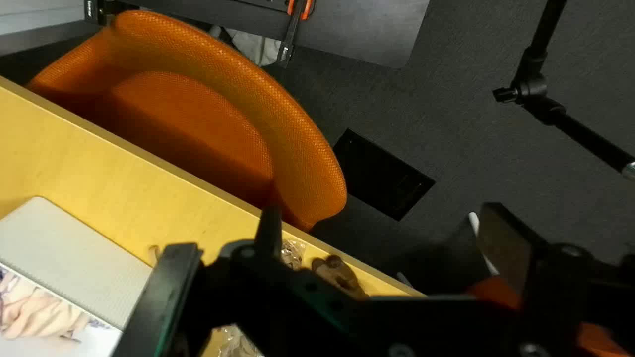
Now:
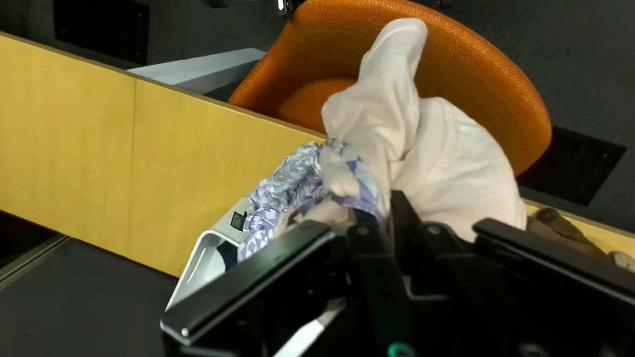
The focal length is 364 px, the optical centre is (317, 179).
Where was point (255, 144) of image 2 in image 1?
[56, 143]
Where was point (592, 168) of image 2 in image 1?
[408, 193]
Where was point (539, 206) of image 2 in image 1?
[330, 251]
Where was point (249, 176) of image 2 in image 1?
[46, 175]
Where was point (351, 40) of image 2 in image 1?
[181, 65]
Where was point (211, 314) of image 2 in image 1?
on the gripper
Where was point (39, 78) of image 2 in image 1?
out of view
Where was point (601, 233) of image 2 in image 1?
[369, 278]
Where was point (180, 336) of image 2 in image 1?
on the gripper
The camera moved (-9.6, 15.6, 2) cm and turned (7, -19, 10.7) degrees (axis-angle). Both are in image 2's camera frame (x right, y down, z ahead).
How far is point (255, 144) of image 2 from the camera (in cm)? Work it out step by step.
Match in image 1: (56, 143)
Lens distortion: small
Without the rotation = (56, 143) rotated by (-7, 19, -10.7) degrees = (209, 221)
Parallax in y = 221 − 144 = 77 px
Pixels from centre = 221 − 179 = 42 px
Depth = (focal length × move down − pixels from centre × move ahead) / parallax = (364 × 15.6 − 42 × 2) / 77 = (5678.4 − 84) / 77 = 5594.4 / 77 = 72.7 cm
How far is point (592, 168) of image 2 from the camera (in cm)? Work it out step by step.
Match in image 1: (408, 193)
Lens distortion: small
Without the rotation = (408, 193) rotated by (-7, 19, -10.7) degrees = (561, 211)
Parallax in y = 211 − 168 = 43 px
Pixels from centre = 211 − 179 = 32 px
Depth = (focal length × move down − pixels from centre × move ahead) / parallax = (364 × 15.6 − 32 × 2) / 43 = (5678.4 − 64) / 43 = 5614.4 / 43 = 130.6 cm
